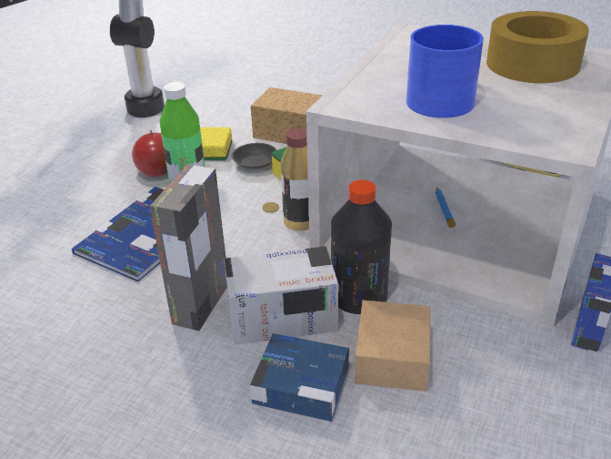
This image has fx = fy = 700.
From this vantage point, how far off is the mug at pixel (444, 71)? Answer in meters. From the lens, the mug at pixel (444, 71) is about 0.754 metres away.
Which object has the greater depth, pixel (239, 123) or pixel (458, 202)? Comparing how far pixel (239, 123) and pixel (458, 202) are from the camera, the farther is pixel (239, 123).
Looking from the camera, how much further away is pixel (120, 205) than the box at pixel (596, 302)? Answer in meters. The range offset of pixel (120, 205) beyond the box at pixel (596, 302) is 0.294 metres.
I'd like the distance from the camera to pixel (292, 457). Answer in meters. Relative to the camera, pixel (292, 457) sits at a depth of 0.685 metres.
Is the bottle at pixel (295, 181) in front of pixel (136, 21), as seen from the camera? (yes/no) yes
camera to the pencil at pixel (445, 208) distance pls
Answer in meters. The distance from the camera to the pencil at pixel (445, 208) is 0.977 metres.
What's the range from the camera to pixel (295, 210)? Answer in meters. The estimated depth of pixel (295, 210) from the camera is 0.964 metres.
